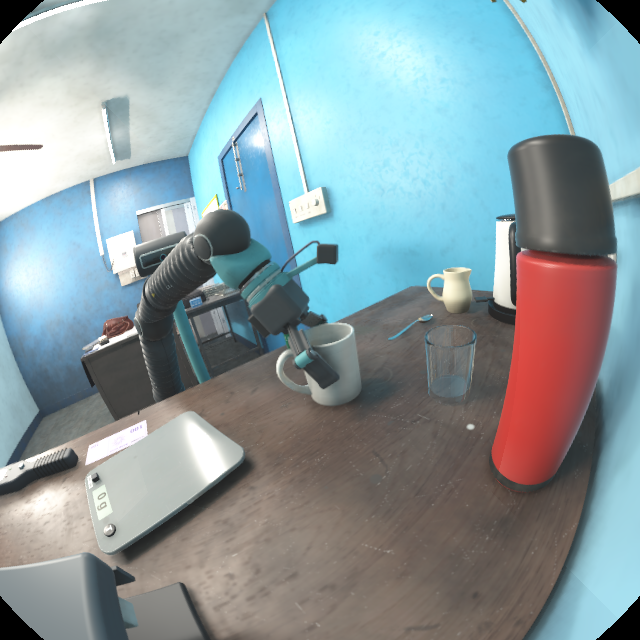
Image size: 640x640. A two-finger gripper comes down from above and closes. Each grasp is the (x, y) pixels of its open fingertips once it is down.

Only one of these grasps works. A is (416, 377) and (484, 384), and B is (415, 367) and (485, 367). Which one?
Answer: B

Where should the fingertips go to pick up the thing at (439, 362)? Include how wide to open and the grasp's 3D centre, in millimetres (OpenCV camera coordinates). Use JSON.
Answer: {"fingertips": [[417, 357], [483, 356]], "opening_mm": 85, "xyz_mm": [162, 46, 286]}

